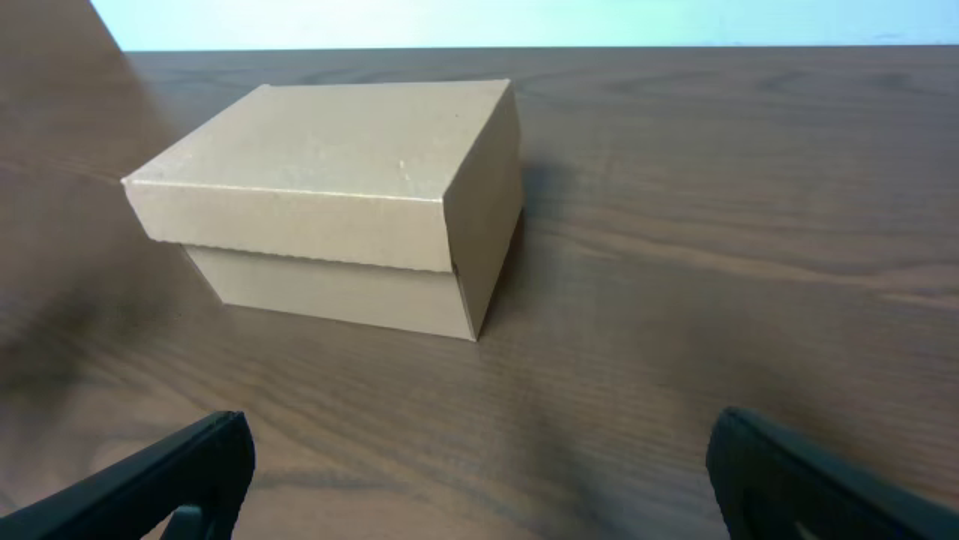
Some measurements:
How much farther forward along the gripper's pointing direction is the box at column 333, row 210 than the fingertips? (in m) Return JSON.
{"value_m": 0.152}

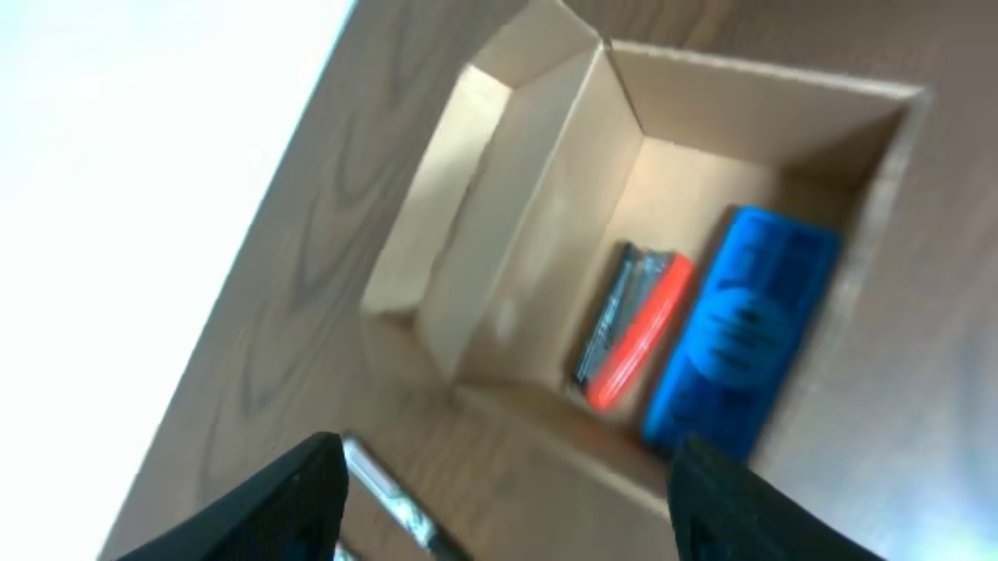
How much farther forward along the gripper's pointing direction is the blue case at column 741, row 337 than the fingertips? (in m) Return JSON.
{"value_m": 0.153}

